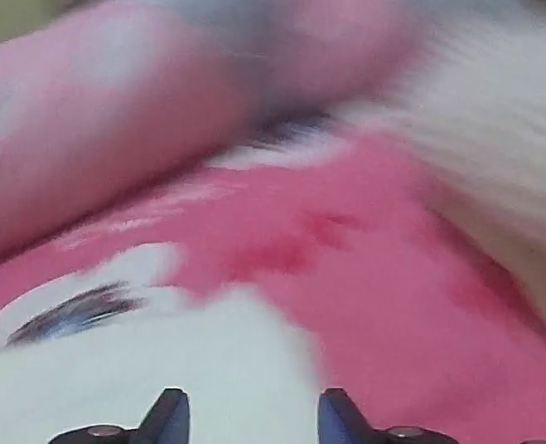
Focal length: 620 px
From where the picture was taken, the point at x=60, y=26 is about 0.79m away.
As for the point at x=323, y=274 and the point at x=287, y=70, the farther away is the point at x=287, y=70.
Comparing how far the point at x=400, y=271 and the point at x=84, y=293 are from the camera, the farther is the point at x=84, y=293.
